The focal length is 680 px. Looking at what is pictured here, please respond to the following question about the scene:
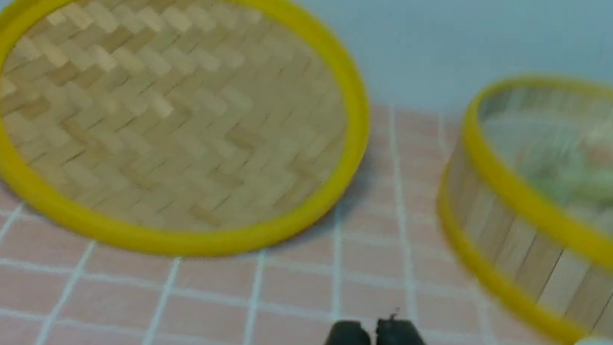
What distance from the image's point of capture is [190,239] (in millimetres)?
405

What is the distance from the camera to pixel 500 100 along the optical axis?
54.8 cm

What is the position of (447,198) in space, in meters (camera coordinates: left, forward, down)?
(-0.103, 0.489, 0.019)

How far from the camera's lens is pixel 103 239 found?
0.400m

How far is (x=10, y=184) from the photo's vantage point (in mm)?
412

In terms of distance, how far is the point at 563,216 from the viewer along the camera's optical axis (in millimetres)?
391

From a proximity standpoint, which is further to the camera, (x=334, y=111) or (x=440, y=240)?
(x=334, y=111)

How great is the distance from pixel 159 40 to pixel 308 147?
0.477 feet

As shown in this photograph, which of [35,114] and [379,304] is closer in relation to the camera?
[379,304]

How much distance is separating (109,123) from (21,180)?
8.2 cm

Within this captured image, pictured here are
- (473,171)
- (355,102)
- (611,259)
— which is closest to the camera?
(611,259)

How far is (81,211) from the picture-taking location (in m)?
0.403

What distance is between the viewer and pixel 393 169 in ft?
1.789

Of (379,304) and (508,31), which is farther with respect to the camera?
(508,31)

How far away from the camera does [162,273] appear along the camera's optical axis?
0.389 metres

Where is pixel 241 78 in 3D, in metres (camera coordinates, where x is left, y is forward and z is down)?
(0.049, 0.530, -0.072)

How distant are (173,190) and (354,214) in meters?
0.126

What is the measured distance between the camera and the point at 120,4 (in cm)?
53.4

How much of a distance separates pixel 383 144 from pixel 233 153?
5.94 inches

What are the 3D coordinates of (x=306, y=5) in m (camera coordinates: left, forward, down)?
(0.000, 0.594, -0.144)

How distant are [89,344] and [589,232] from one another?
277 mm

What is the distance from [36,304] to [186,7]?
0.280 metres

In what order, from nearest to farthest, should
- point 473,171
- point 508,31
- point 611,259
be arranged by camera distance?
1. point 611,259
2. point 473,171
3. point 508,31
